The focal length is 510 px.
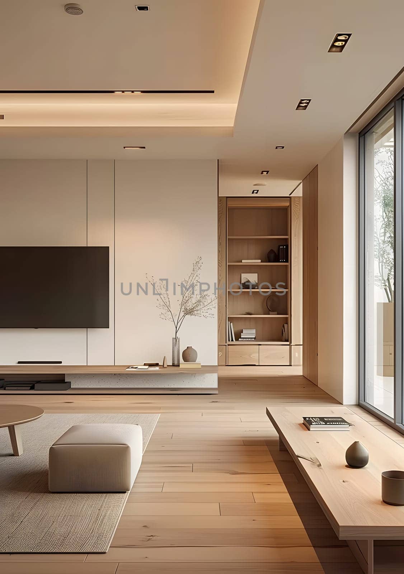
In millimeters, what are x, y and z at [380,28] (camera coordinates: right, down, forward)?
(1051, -1527, 3014)

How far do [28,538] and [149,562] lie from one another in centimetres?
57

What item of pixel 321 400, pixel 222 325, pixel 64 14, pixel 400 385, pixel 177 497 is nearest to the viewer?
pixel 177 497

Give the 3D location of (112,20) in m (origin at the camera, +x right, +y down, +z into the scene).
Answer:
(-0.61, -1.82, 3.49)

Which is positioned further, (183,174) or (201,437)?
(183,174)

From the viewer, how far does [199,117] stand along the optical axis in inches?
206

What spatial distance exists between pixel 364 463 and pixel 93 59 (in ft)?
11.6

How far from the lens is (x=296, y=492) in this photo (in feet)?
9.11

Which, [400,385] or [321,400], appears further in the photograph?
[321,400]

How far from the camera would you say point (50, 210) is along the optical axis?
5918mm

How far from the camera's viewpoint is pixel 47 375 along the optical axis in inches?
236

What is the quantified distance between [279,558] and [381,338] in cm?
278

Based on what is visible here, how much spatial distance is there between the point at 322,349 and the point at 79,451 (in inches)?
151

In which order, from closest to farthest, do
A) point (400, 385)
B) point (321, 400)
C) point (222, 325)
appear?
point (400, 385) → point (321, 400) → point (222, 325)

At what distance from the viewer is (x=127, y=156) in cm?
576

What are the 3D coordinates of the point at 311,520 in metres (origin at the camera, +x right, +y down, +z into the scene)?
(0.52, 1.10, 2.41)

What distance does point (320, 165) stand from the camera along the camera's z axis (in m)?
6.04

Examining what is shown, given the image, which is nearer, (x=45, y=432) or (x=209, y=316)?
(x=45, y=432)

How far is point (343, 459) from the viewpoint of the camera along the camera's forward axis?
2.51 meters

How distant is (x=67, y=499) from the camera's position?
8.67ft

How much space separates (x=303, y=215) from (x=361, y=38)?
392 centimetres

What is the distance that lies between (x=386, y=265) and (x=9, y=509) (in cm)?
337

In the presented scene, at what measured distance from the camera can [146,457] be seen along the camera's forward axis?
3.37 meters
